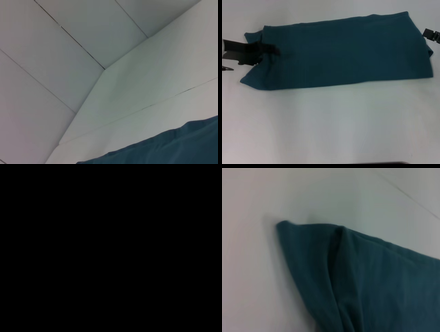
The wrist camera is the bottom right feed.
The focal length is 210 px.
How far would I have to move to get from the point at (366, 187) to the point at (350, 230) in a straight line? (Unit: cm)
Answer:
9.6 centimeters
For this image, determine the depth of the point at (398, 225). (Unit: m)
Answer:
0.348 meters
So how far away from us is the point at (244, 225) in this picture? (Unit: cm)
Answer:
18.4 centimeters
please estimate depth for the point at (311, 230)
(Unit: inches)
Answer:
8.8 inches
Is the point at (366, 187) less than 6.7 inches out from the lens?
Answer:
No
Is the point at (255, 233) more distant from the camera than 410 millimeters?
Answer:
No
